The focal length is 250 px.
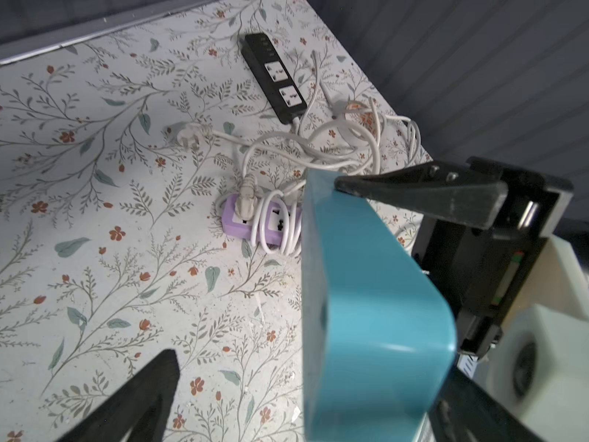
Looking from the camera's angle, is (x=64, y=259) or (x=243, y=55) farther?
(x=243, y=55)

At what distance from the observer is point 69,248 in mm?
289

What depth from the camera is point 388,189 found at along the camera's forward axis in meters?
0.13

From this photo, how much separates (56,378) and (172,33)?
474mm

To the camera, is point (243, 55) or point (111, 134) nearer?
point (111, 134)

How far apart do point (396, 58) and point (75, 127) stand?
627mm

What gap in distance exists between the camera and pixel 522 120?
1.623 ft

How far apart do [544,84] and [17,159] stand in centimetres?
81.1

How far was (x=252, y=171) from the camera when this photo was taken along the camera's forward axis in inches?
16.10

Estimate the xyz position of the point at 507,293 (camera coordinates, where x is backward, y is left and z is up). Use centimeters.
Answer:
(-12.6, -11.0, -3.5)

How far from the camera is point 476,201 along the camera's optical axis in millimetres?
113

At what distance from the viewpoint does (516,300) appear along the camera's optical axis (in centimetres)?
12.5

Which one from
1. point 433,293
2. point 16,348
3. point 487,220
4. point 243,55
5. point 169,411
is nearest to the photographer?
point 433,293

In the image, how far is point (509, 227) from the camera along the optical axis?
4.73 inches

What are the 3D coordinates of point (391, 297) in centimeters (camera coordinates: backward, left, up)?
(-6.0, -2.4, -1.8)

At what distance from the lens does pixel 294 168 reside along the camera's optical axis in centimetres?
44.4

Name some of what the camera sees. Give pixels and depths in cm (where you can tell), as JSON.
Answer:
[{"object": "black power strip", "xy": [281, 84], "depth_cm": 44.4}, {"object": "purple power strip", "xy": [239, 225], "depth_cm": 33.8}, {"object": "white cord", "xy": [286, 227]}, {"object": "white plug", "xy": [188, 135], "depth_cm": 35.4}]
